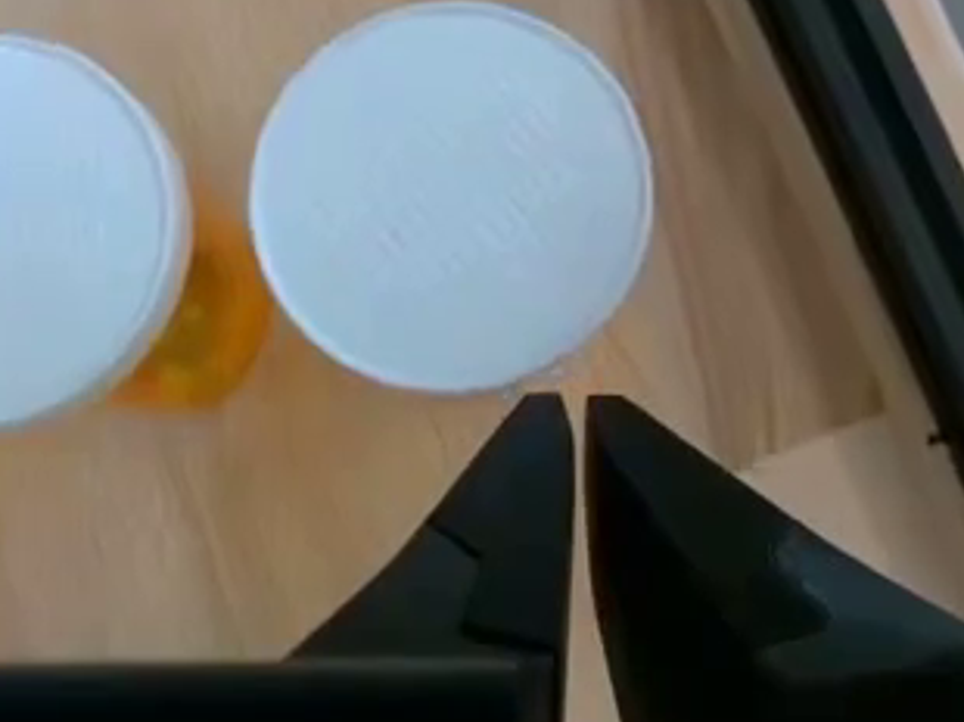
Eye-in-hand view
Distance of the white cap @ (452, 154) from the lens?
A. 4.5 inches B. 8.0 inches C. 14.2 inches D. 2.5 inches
A.
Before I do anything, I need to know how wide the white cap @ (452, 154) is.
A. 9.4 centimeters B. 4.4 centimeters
B.
